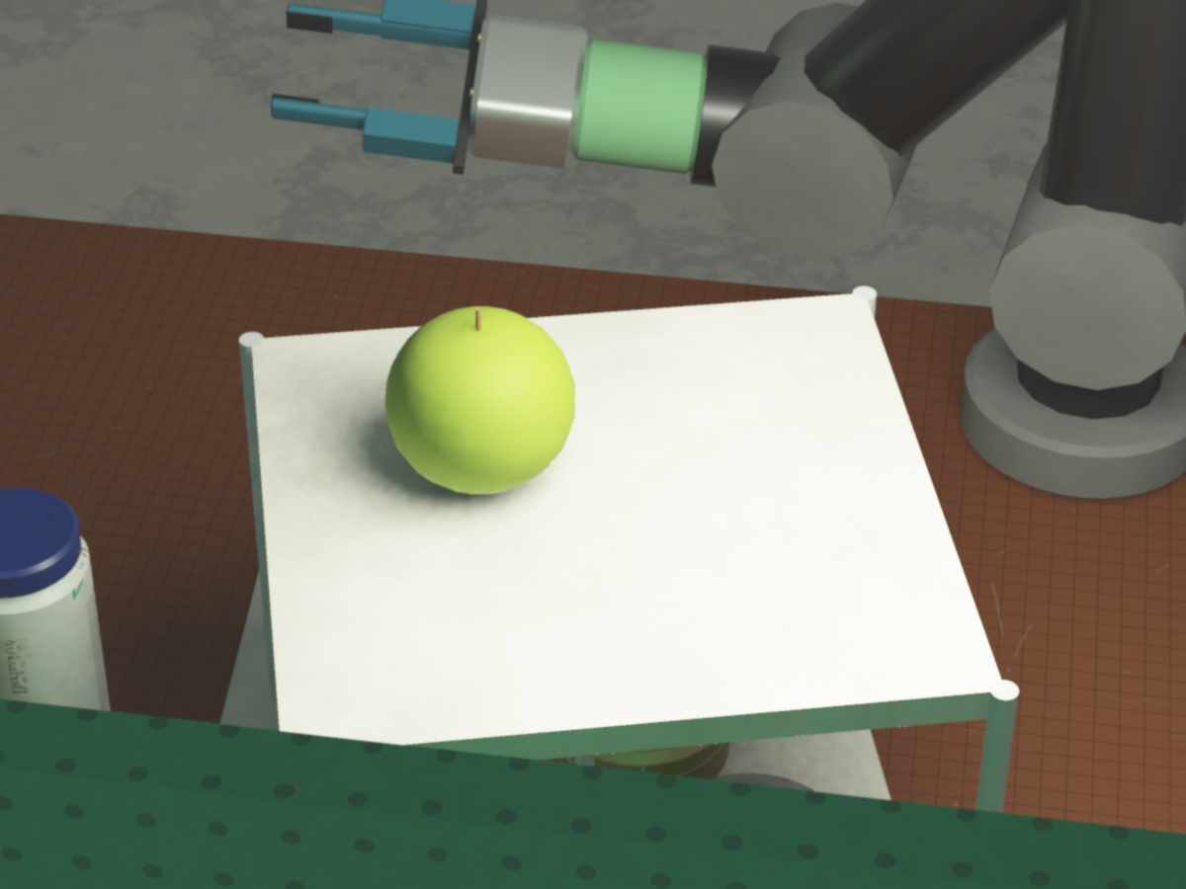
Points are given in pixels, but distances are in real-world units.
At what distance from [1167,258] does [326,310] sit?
0.484m

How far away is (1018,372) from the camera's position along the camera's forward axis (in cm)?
155.0

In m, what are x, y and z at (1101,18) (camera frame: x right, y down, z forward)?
(0.241, -0.202, 1.386)

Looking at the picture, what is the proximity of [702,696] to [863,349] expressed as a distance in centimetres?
23.1

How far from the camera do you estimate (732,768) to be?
1349 mm

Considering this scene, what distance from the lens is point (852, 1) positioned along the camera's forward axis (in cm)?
345.1

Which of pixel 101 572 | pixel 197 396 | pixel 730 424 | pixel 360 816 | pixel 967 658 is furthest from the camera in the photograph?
pixel 197 396

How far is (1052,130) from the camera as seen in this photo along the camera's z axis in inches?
57.35

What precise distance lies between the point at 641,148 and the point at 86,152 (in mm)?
1723

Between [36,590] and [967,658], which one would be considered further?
[36,590]

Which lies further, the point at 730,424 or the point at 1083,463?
the point at 1083,463

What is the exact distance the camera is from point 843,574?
1155 mm

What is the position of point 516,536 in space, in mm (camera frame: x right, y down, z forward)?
(-31, 37, 1171)

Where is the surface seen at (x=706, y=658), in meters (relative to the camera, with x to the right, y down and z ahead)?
(0.043, 0.082, 1.116)

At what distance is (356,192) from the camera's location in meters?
3.132

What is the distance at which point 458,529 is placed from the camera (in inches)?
46.24

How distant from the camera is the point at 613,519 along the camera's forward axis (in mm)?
1180

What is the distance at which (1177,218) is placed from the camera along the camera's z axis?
145.7 cm

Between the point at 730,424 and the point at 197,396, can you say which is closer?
the point at 730,424

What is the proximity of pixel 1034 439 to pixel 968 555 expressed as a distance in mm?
73

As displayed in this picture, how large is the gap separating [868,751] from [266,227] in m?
1.822

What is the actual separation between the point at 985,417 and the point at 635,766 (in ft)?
1.090

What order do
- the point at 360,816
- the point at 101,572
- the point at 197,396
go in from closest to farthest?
the point at 360,816
the point at 101,572
the point at 197,396
